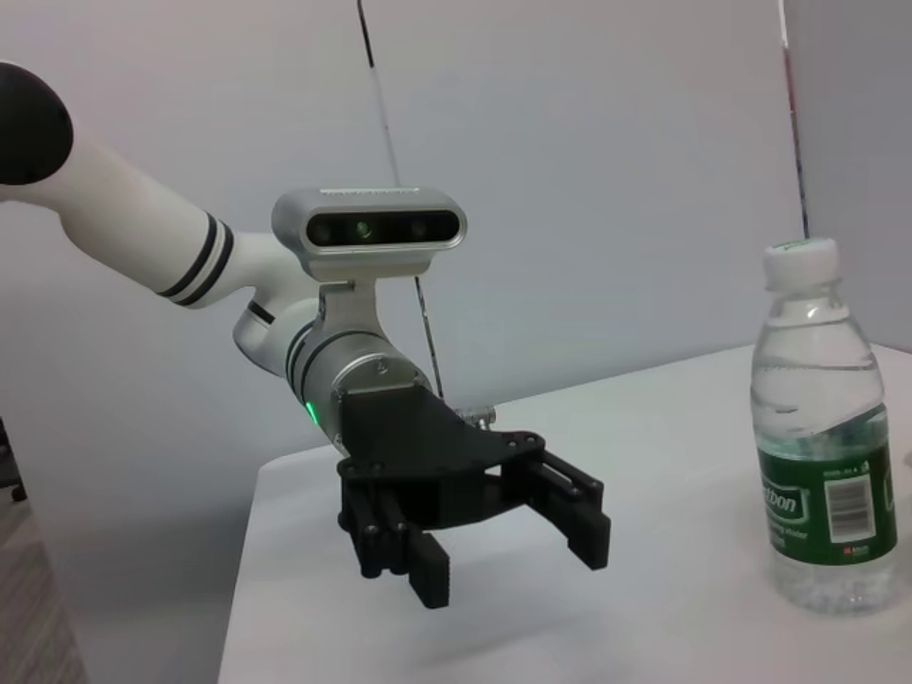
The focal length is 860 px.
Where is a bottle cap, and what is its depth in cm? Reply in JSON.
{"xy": [800, 264], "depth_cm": 38.9}
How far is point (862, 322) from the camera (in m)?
0.846
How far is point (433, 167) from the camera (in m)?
0.844
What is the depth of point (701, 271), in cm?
89.7
